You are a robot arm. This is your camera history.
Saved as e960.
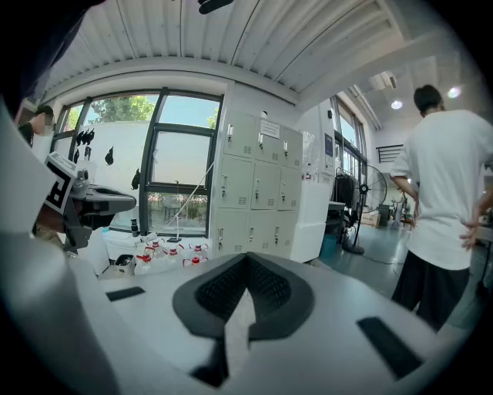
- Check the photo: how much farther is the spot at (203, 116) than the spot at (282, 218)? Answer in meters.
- Along the depth axis, the spot at (203, 116) lies beyond the spot at (282, 218) by 0.28 m.
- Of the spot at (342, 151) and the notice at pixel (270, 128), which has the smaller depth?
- The spot at (342, 151) and the notice at pixel (270, 128) differ in depth, and the closer of them is the notice at pixel (270, 128).
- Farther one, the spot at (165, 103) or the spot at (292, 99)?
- Checking the spot at (165, 103) against the spot at (292, 99), the farther from the camera turns out to be the spot at (292, 99).
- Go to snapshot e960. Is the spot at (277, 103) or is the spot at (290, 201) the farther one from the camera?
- Of the spot at (277, 103) and the spot at (290, 201), the camera is farther from the spot at (277, 103).
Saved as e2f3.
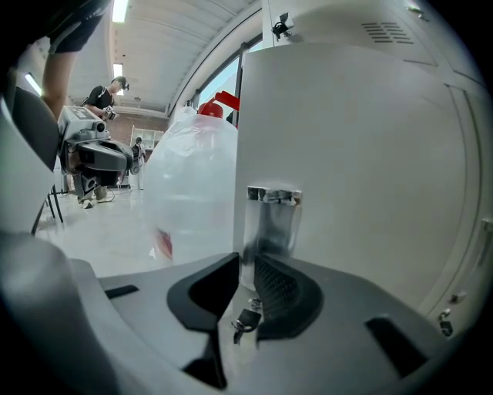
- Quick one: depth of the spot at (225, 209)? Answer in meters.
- The camera is separated from the spot at (225, 209) by 0.17 m.
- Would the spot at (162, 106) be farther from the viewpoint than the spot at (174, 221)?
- yes
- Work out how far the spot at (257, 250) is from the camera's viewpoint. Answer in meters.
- The depth at the spot at (257, 250) is 0.10 m.
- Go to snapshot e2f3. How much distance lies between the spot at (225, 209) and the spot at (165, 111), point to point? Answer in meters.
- Going straight from the spot at (225, 209) to the spot at (165, 111) covers 5.16 m.
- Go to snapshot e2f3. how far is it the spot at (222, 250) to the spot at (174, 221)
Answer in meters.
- Going straight from the spot at (222, 250) to the spot at (174, 221) covers 0.09 m.
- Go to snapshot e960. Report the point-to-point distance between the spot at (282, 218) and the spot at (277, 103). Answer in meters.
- Measured in 3D, the distance from the spot at (282, 218) to the spot at (277, 103) is 1.77 m.
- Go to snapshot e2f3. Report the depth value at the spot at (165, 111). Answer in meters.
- Measured from the camera, the spot at (165, 111) is 3.16 m away.
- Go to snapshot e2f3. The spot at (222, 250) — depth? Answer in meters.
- From the look of it, the spot at (222, 250) is 0.17 m from the camera.
